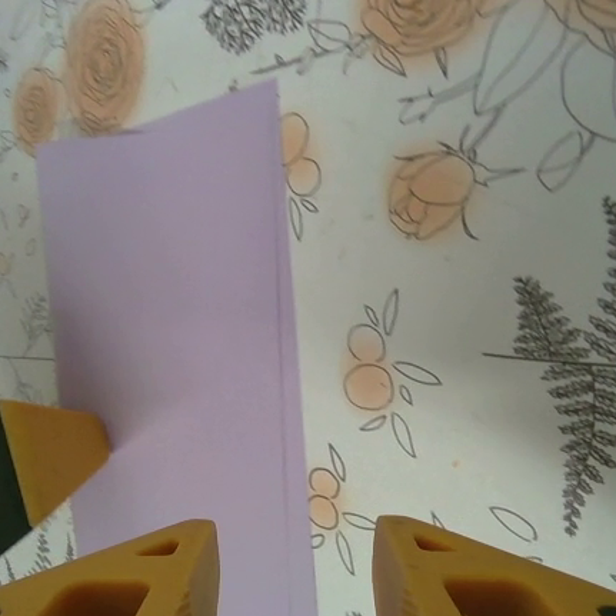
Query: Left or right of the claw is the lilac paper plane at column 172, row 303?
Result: left
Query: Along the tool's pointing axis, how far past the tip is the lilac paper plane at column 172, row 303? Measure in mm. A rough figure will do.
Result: around 85 mm
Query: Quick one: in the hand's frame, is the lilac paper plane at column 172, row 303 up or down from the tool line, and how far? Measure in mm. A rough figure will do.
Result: up by 9 mm
